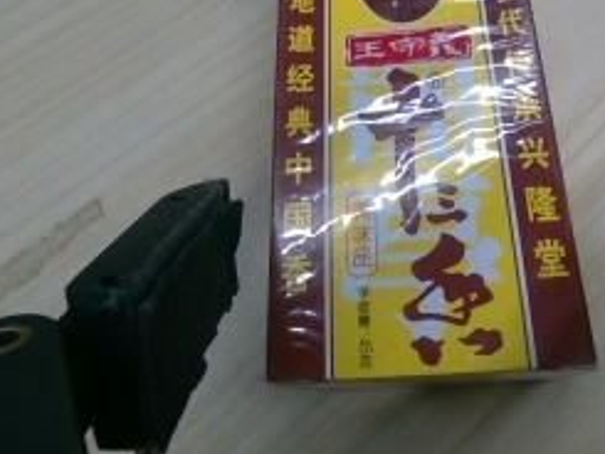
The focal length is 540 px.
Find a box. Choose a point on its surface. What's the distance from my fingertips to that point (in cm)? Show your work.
Where the fingertips would meet: at (431, 213), depth ≈ 11.4 cm
Box: at (425, 275), depth ≈ 10.4 cm
Ahead = object depth - fingertip depth = 10.4 - 11.4 = -1.0 cm
Right of the fingertips ≈ -0.2 cm
Down from the fingertips ≈ 1.1 cm
Distance = √(ahead² + right² + down²) = √((-1.0)² + (-0.2)² + 1.1²) = 1.5 cm
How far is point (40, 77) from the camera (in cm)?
15.7
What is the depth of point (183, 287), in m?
0.07
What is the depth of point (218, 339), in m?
0.13
